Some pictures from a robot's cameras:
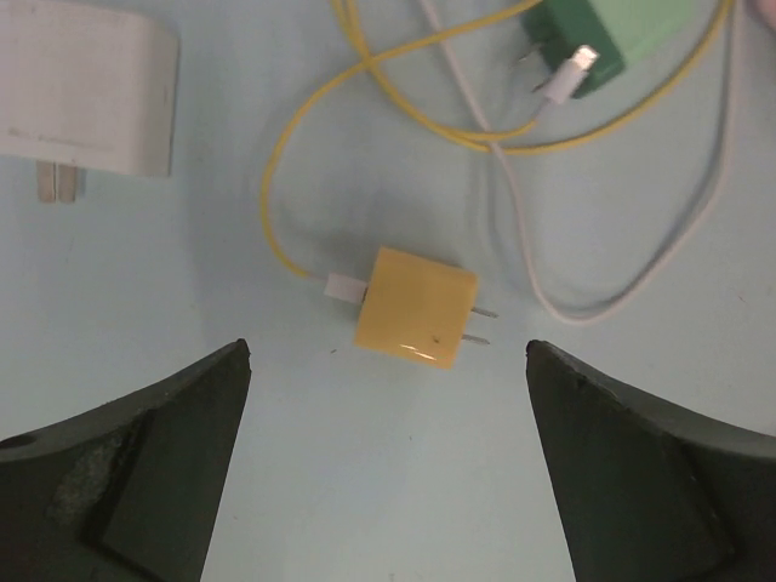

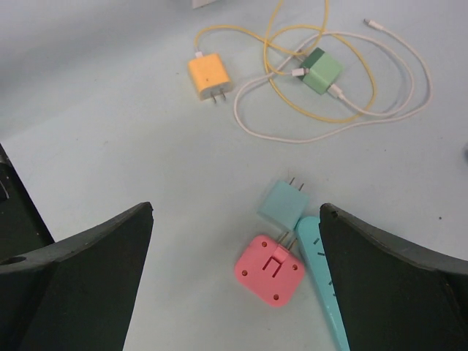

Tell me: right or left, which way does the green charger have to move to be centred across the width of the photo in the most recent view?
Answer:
left
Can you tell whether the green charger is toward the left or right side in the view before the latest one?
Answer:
right
